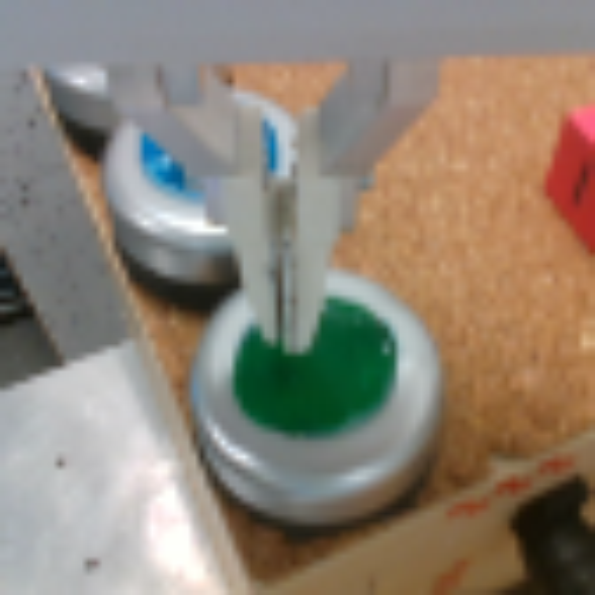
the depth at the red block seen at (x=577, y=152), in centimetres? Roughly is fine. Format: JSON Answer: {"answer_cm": 24}
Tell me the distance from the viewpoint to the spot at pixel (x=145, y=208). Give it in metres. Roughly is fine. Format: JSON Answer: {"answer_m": 0.22}
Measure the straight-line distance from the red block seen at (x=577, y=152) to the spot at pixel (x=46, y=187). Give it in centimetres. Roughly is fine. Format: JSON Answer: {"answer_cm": 96}
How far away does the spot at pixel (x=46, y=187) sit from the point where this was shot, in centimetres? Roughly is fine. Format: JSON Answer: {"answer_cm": 107}
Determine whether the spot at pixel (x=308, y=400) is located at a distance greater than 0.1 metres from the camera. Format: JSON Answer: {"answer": true}
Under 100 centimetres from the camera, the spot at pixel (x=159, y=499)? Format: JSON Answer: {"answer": true}
